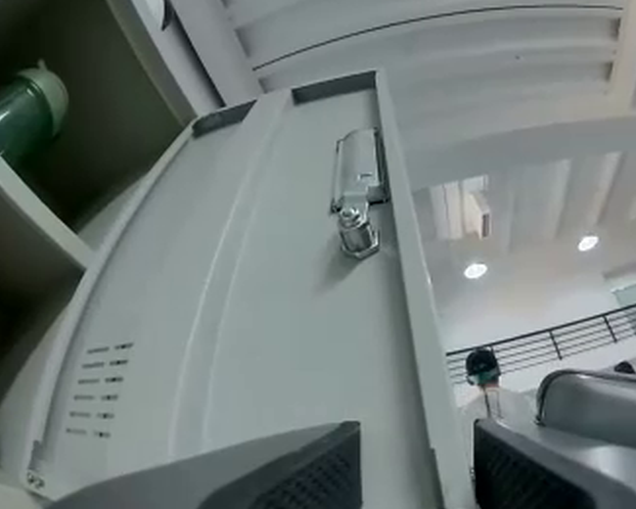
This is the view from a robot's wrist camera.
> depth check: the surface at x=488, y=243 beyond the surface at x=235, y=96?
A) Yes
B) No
A
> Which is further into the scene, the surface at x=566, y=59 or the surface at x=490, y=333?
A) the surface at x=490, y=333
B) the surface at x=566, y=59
A
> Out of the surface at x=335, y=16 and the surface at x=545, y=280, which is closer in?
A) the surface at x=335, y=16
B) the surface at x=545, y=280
A
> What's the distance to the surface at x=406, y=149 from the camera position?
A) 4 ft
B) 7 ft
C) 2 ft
A
